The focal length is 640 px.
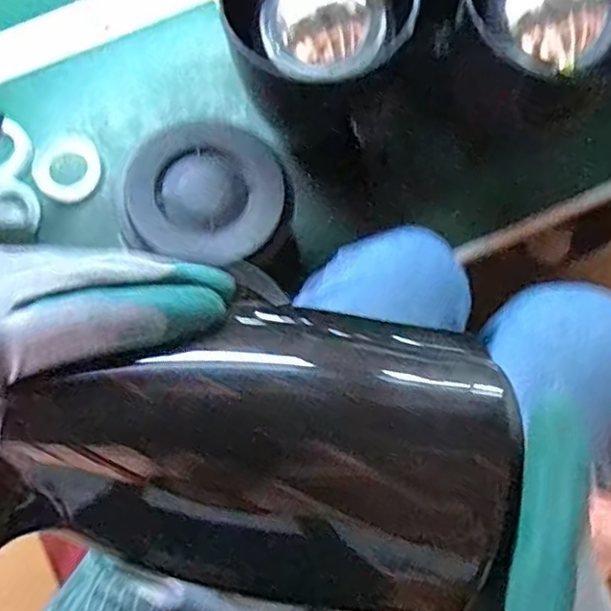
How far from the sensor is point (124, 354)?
0.237 meters

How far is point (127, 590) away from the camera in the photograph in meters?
0.439

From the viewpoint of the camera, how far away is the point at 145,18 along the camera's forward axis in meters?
0.614

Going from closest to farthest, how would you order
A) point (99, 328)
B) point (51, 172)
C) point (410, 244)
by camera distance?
point (99, 328)
point (410, 244)
point (51, 172)

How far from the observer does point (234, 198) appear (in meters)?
0.451

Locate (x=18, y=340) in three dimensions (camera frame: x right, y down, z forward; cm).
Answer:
(-10.0, 1.2, 22.4)

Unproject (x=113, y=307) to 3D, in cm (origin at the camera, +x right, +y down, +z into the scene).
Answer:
(-6.9, 0.1, 22.9)

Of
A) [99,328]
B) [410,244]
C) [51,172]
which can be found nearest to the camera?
[99,328]

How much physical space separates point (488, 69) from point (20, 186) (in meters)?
0.417

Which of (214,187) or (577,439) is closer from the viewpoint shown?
(577,439)

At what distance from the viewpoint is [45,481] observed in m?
0.241

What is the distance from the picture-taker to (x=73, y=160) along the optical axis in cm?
58.1

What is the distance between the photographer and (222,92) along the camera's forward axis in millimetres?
604

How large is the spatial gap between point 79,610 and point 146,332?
12.34 inches

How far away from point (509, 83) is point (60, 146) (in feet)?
1.301

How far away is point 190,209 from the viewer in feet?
1.456

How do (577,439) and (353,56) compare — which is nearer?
(577,439)

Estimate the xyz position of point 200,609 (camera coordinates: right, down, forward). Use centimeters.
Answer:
(-7.0, 20.4, 42.9)

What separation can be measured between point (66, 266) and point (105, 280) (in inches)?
0.68

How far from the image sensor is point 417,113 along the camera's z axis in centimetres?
53.5

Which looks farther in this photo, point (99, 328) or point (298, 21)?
point (298, 21)

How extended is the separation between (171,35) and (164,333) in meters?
0.465

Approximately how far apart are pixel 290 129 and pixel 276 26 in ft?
0.327
